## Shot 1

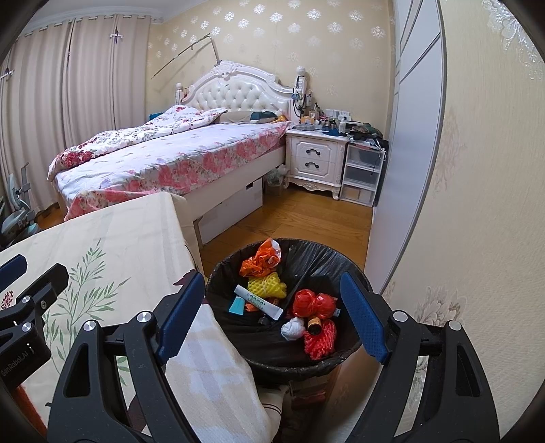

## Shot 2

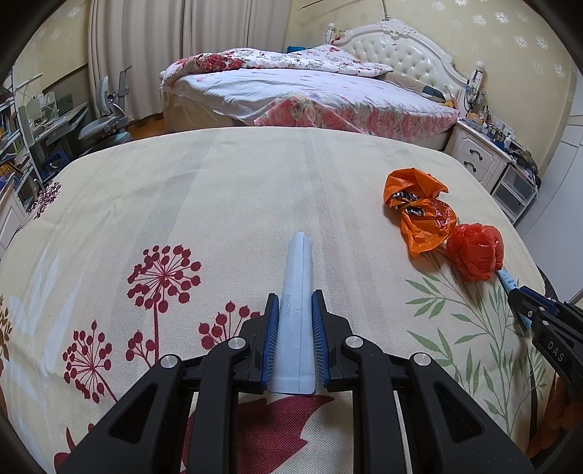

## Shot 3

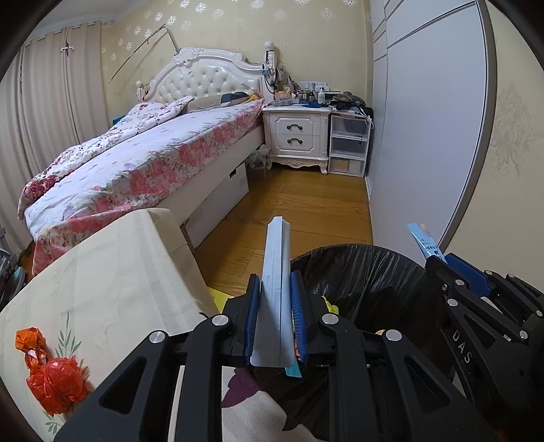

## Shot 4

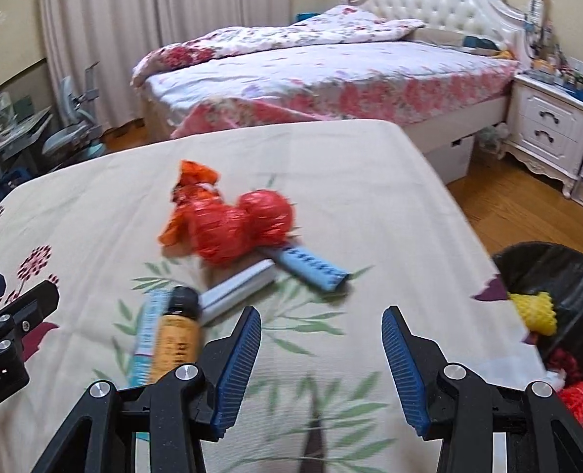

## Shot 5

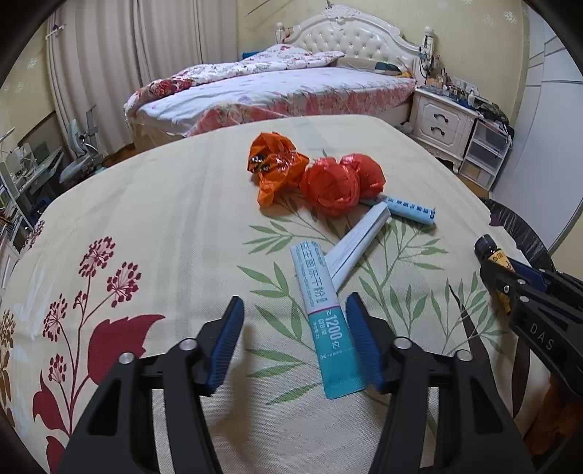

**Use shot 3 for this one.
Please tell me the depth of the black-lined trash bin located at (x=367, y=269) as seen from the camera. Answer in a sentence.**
The black-lined trash bin located at (x=367, y=269) lies at roughly 285 millimetres from the camera.

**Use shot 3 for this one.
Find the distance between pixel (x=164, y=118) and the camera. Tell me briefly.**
Looking through the camera, pixel (x=164, y=118) is about 1368 millimetres away.

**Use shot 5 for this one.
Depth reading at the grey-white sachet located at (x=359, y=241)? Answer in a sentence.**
Measured from the camera, the grey-white sachet located at (x=359, y=241) is 151 millimetres away.

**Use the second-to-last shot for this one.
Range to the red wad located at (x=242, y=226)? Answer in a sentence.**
The depth of the red wad located at (x=242, y=226) is 206 millimetres.

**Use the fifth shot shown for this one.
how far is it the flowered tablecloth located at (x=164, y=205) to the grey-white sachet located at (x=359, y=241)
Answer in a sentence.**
Measured in 3D, the distance from the flowered tablecloth located at (x=164, y=205) to the grey-white sachet located at (x=359, y=241) is 196 millimetres.

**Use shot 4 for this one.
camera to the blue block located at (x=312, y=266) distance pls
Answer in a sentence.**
The blue block located at (x=312, y=266) appears at a camera distance of 194 millimetres.

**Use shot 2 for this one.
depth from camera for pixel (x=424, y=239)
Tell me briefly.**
Pixel (x=424, y=239) is at a depth of 157 millimetres.

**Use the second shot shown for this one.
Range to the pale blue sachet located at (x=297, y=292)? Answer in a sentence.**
The depth at the pale blue sachet located at (x=297, y=292) is 120 millimetres.

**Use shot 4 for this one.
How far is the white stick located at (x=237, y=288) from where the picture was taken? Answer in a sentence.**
In camera coordinates, the white stick located at (x=237, y=288) has a depth of 188 millimetres.

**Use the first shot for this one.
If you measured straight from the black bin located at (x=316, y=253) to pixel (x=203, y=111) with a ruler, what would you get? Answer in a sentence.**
Measured in 3D, the distance from the black bin located at (x=316, y=253) to pixel (x=203, y=111) is 2535 millimetres.

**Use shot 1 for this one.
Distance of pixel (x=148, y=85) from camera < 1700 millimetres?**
No.

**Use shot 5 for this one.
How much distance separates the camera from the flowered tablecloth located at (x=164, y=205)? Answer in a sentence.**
Measured from the camera, the flowered tablecloth located at (x=164, y=205) is 207 millimetres away.

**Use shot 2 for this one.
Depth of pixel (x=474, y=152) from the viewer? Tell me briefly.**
Pixel (x=474, y=152) lies at roughly 1200 millimetres from the camera.

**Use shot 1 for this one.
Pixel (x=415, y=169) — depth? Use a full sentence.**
The distance from the camera to pixel (x=415, y=169) comes out to 455 millimetres.

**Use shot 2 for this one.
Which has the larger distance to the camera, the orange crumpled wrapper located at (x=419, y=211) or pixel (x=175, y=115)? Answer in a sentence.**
Between pixel (x=175, y=115) and the orange crumpled wrapper located at (x=419, y=211), the one that lies farther from the camera is pixel (x=175, y=115).

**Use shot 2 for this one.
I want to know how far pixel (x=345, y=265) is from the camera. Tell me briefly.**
The range from the camera to pixel (x=345, y=265) is 152 millimetres.

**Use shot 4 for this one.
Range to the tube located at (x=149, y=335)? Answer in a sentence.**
The camera sees the tube located at (x=149, y=335) at a depth of 162 millimetres.

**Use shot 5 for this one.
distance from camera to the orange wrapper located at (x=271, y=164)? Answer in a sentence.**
From the look of it, the orange wrapper located at (x=271, y=164) is 194 millimetres from the camera.

